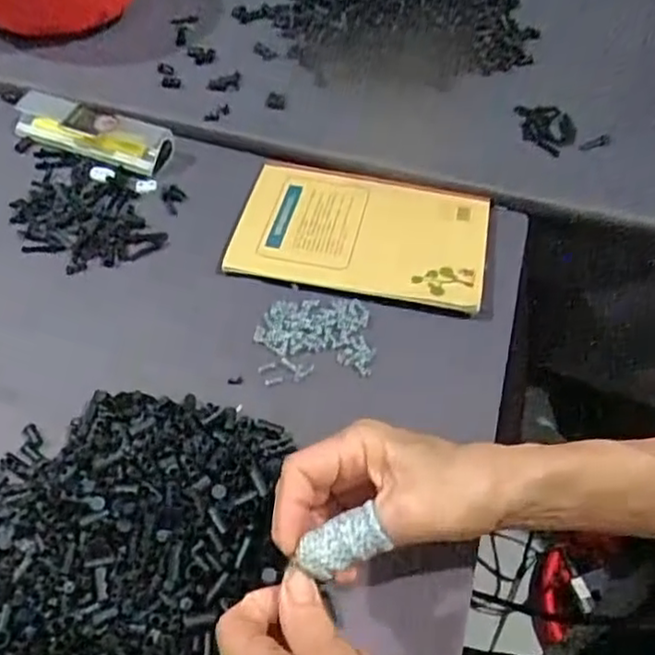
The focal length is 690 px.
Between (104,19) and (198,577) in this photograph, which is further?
(104,19)

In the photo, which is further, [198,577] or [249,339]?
[249,339]

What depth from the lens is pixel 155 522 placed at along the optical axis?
0.41 metres

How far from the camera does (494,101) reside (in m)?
0.84

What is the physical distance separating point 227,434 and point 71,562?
4.72 inches

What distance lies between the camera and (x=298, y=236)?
0.59 metres

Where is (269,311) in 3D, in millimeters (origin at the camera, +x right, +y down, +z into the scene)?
(-45, -13, 542)

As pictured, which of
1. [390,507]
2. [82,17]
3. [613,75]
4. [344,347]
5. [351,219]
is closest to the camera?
[390,507]

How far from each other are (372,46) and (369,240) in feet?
1.05

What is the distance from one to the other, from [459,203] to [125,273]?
0.985 feet

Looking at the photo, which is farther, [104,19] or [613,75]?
[613,75]

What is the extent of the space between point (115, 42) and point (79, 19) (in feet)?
0.20

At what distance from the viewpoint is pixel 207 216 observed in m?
0.62

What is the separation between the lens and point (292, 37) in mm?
792

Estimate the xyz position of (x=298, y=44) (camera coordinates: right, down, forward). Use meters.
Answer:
(-0.033, -0.319, 0.784)

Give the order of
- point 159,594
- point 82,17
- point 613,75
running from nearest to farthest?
1. point 159,594
2. point 82,17
3. point 613,75

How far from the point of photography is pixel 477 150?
2.981 feet

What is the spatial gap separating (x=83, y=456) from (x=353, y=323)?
8.56 inches

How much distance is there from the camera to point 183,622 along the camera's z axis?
0.38 meters

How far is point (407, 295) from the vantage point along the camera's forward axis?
555 mm

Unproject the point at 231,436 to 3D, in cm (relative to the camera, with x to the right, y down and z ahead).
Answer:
(-6.3, 7.2, 45.6)

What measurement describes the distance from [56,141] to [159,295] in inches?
9.05

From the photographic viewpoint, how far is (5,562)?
1.310 feet
